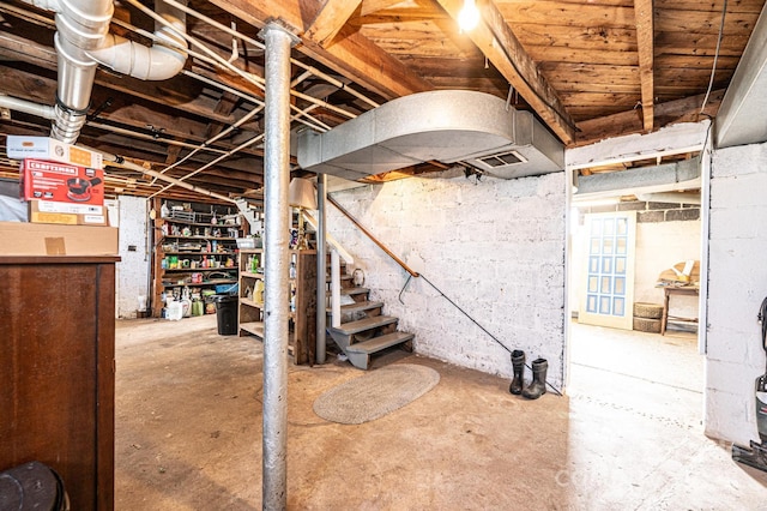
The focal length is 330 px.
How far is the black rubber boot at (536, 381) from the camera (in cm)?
295.9
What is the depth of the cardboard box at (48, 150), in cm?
119.6
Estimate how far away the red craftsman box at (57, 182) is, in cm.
122.4
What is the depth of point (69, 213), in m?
1.22
